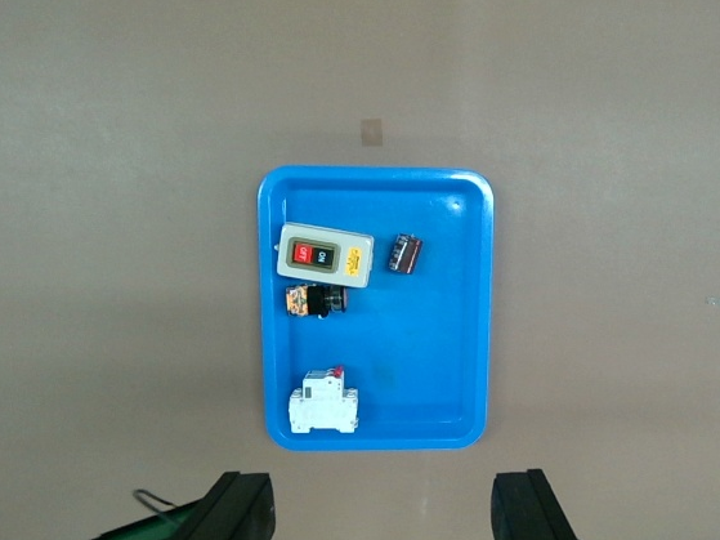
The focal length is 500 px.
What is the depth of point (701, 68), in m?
0.581
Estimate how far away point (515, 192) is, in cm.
59.3
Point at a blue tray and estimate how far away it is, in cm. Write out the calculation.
Position in the image: (408, 342)
Edges: (376, 168), (376, 449)
Apparent size = 449 - 168 = 281 px
Physical size ≈ 32.9 cm
Distance = focal length * physical size / apparent size = 500 * 32.9 / 281 = 58.5 cm
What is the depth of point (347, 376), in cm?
61.9
